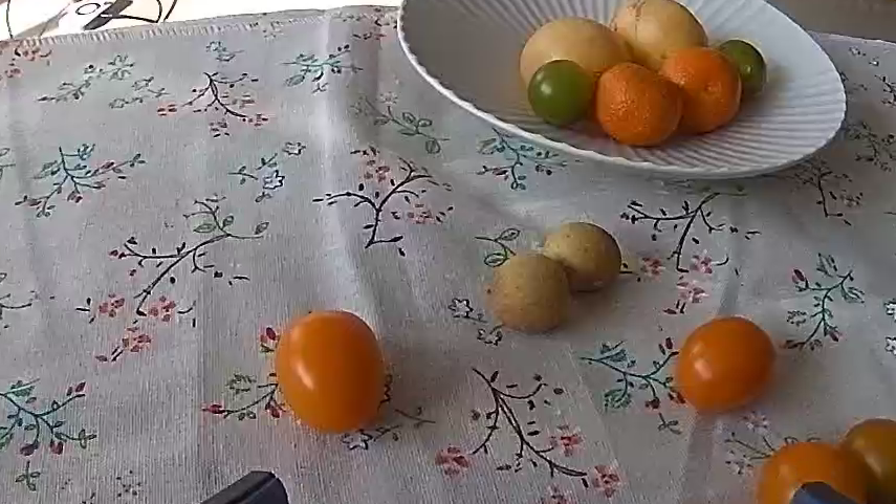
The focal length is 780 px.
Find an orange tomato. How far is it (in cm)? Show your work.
Location: (330, 371)
Endpoints: (330, 310), (330, 434)
Apparent size = 434 - 310 = 124 px
Physical size ~ 3.5 cm
Depth = focal length * physical size / apparent size = 780 * 3.5 / 124 = 22.0 cm
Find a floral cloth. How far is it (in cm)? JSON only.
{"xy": [145, 217], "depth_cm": 26.8}
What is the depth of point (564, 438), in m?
0.23
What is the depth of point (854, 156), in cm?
37.4
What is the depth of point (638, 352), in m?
0.27
